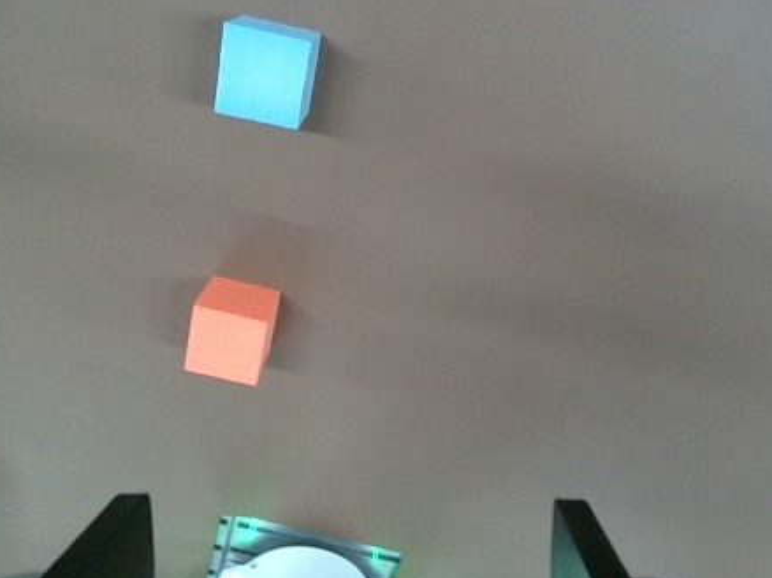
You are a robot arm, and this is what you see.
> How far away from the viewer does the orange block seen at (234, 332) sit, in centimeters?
54.9 centimeters.
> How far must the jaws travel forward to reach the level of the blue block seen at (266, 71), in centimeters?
31.8 centimeters.
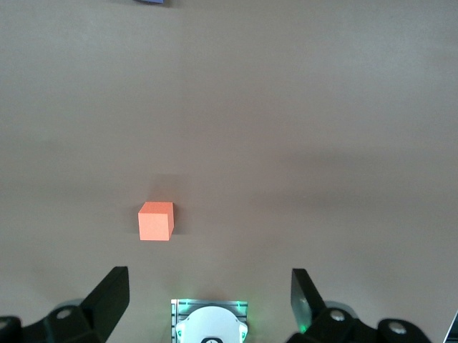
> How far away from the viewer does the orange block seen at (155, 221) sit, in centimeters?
56.6 centimeters.
